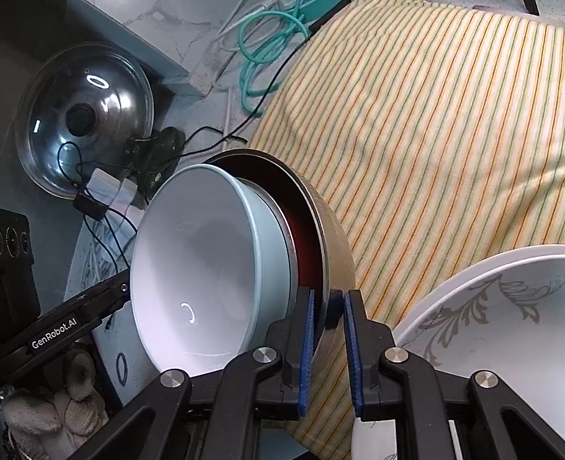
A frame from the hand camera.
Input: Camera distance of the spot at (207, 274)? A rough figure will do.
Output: about 7 inches
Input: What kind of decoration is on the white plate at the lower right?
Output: A grey leafy, floral design
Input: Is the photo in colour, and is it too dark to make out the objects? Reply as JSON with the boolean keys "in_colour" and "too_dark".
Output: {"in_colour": true, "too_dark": false}
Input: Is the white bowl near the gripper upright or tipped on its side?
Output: The white bowl is tipped on its side.
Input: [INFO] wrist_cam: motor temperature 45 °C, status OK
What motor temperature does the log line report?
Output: 45 °C
